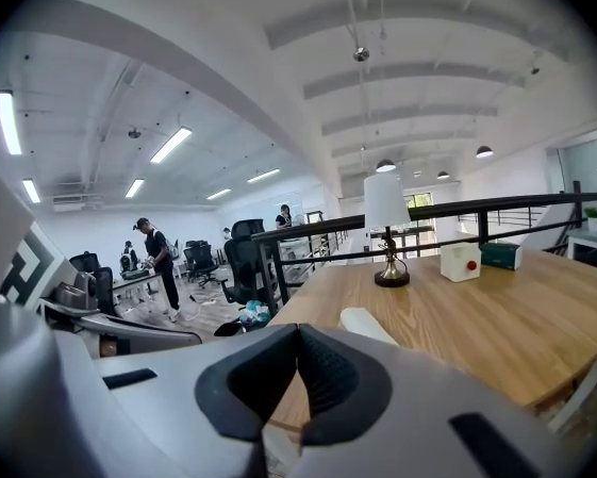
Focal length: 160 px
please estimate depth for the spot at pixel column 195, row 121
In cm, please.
277.2 cm
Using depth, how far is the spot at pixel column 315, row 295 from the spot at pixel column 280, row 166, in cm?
550.7 cm
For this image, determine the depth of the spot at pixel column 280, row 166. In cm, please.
530.8 cm
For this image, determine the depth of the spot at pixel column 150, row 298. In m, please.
3.130 m
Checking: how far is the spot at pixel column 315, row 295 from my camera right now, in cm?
56.8 cm
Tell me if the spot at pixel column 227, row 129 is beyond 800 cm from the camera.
no
